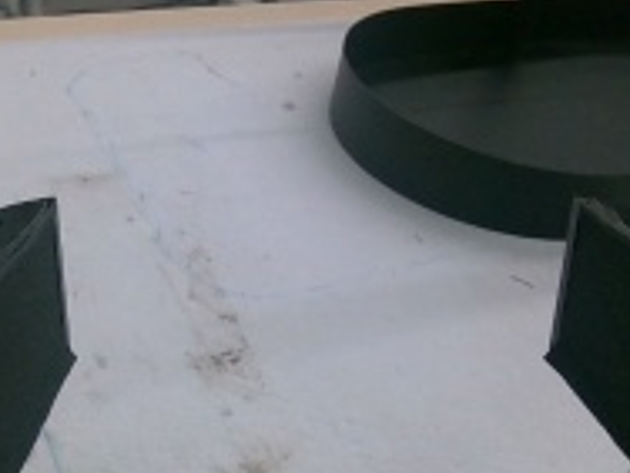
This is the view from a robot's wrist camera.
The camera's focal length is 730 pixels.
Operator: For this image, determine the depth of point <444, 286>. Reply in plain English.
Robot: Looks like 10.0 in.
Operator: Which sits in front relative to the camera, point <390, 149> or point <199, 390>? Reply in plain English.
Robot: Point <199, 390> is nearer the lens.
Operator: what is distance of point <299, 18> to the camera
Reply in plain English.
Robot: Approximately 16.9 in.
Operator: Point <517, 350> — depth? Reply in plain English.
Robot: 9.2 in from the camera.
